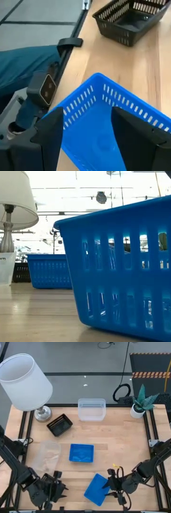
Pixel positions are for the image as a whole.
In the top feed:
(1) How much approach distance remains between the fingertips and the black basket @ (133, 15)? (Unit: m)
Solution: About 0.345 m, forward only.
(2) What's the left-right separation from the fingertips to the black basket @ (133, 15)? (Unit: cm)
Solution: Roughly 14.9 cm right.
